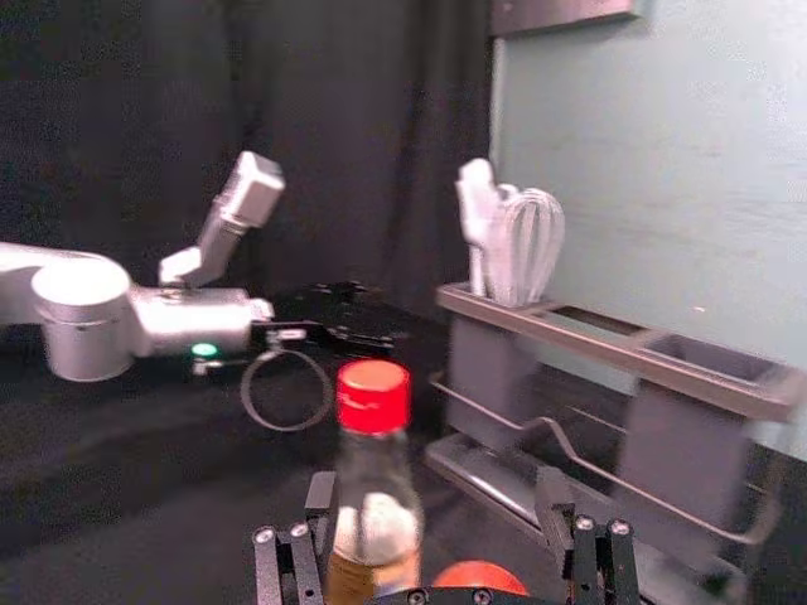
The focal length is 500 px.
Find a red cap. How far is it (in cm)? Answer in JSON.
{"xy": [373, 385], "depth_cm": 20.8}
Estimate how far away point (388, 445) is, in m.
0.215
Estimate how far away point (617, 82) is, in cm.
79.3
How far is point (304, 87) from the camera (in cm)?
80.5
